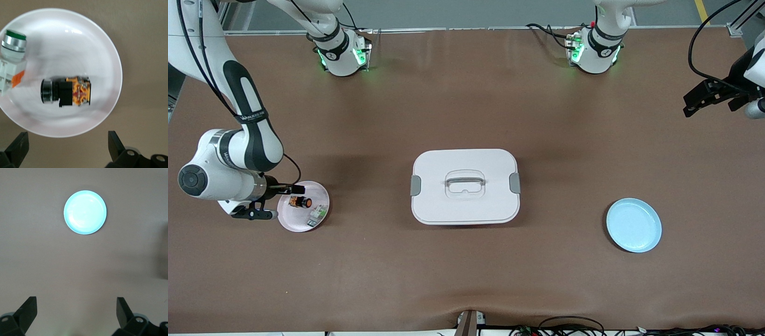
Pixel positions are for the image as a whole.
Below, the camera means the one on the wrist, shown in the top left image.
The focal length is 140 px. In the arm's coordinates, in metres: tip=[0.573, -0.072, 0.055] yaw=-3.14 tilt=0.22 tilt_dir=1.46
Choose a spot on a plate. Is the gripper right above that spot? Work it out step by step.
Plate: pixel (104, 52)
Where the gripper would land: (70, 109)
Error right in the picture: about 0.048 m
Error up in the picture: about 0.090 m
Picture right, in the arm's axes = (cos(yaw), sin(yaw)) = (cos(-3.14), sin(-3.14)) = (-1.000, -0.002)
Picture up, in the arm's axes = (-sin(yaw), cos(yaw)) = (0.002, -1.000)
Move = error right * picture right + error up * picture up = 0.048 * (-1.000, -0.002) + 0.090 * (0.002, -1.000) = (-0.048, -0.090) m
New position = tip + move = (0.573, -0.072) + (-0.048, -0.090) = (0.525, -0.162) m
Length of the move = sqrt((-0.048)^2 + (-0.090)^2) = 0.102 m
Lined up (within 0.02 m)? 0.102 >= 0.02, so no
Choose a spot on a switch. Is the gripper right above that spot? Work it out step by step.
Switch: pixel (67, 92)
Where the gripper would land: (70, 109)
Error right in the picture: about -0.002 m
Error up in the picture: about 0.042 m
Picture right, in the arm's axes = (cos(yaw), sin(yaw)) = (cos(-3.14), sin(-3.14)) = (-1.000, -0.002)
Picture up, in the arm's axes = (-sin(yaw), cos(yaw)) = (0.002, -1.000)
Move = error right * picture right + error up * picture up = -0.002 * (-1.000, -0.002) + 0.042 * (0.002, -1.000) = (0.002, -0.042) m
New position = tip + move = (0.573, -0.072) + (0.002, -0.042) = (0.575, -0.114) m
Length of the move = sqrt(0.002^2 + (-0.042)^2) = 0.042 m
Lined up (within 0.02 m)? 0.042 >= 0.02, so no
